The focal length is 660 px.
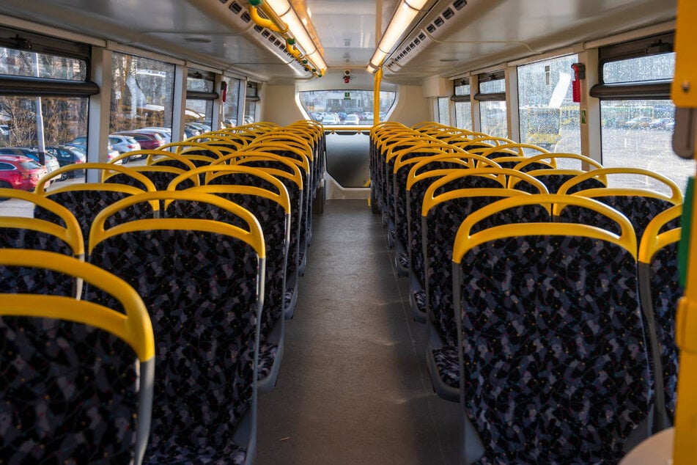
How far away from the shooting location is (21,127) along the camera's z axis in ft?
14.0

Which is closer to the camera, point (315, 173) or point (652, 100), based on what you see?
point (652, 100)

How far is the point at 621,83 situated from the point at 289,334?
3.16 metres

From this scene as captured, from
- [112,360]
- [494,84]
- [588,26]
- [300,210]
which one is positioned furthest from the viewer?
[494,84]

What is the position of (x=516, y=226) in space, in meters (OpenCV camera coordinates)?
(0.49, -0.02, 1.91)

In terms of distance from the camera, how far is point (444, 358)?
2615 millimetres

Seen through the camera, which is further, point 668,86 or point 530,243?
point 668,86

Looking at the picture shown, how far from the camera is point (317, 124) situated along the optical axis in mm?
11633

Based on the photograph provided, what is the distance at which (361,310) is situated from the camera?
4.86 meters

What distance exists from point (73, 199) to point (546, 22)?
338 cm

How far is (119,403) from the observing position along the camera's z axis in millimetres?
1277

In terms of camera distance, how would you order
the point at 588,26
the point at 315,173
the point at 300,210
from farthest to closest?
the point at 315,173 > the point at 588,26 > the point at 300,210

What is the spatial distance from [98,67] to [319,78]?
10551mm

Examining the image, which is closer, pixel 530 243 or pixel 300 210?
pixel 530 243

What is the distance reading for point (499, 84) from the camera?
8.87 m

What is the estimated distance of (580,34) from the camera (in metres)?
5.04

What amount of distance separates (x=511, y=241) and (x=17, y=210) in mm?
3340

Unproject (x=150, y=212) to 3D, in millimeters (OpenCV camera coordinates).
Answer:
(-939, -96, 3121)

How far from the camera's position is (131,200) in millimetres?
2340

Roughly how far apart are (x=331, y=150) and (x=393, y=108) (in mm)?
3250

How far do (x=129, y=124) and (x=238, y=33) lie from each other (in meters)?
1.60

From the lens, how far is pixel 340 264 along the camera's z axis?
249 inches

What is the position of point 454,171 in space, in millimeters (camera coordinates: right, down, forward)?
(533, -307, 3299)
